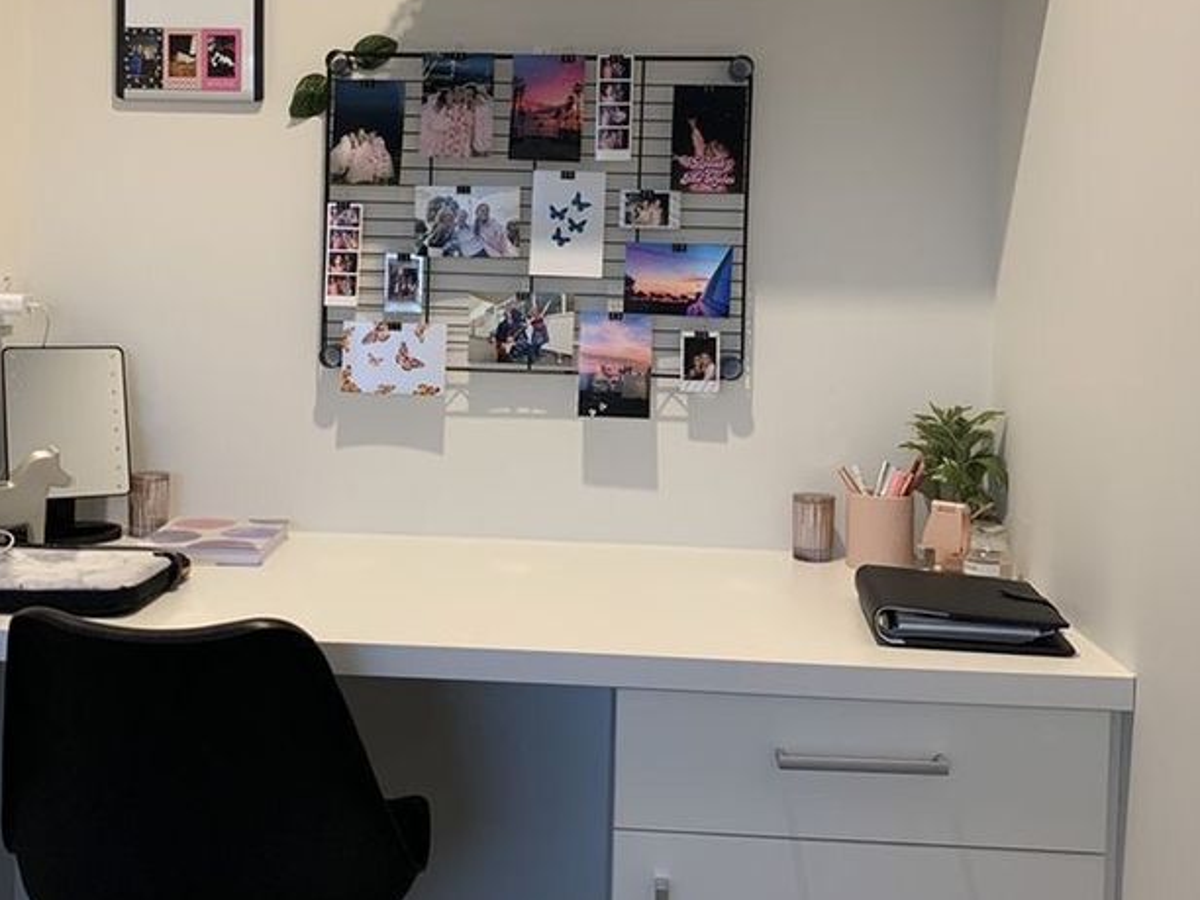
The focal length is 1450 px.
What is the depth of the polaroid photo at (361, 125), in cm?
229.7
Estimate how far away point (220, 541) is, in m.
2.19
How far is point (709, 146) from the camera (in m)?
2.25
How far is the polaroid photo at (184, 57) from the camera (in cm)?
231.8
